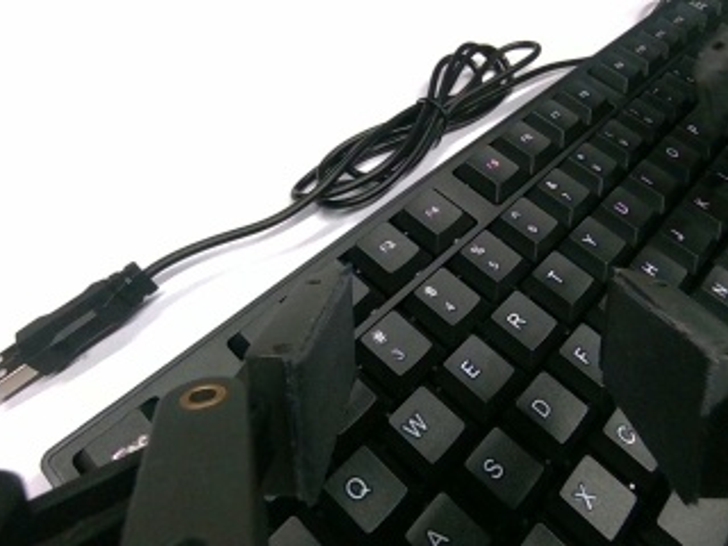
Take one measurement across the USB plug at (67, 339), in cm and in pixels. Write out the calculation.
Physical span: about 1.2 cm
Edge pixels: (51, 315), (78, 354)
Apparent span = sqrt((78 - 51)^2 + (354 - 315)^2) = 47 px
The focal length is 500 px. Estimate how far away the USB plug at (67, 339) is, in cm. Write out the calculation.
Depth = focal length * physical span / apparent span = 500 * 1.2 / 47 = 12.8 cm
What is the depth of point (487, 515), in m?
0.11
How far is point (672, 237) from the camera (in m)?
0.15
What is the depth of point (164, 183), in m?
0.17
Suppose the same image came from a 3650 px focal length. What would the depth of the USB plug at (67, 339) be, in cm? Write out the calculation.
Depth = focal length * physical span / apparent span = 3650 * 1.2 / 47 = 93.2 cm
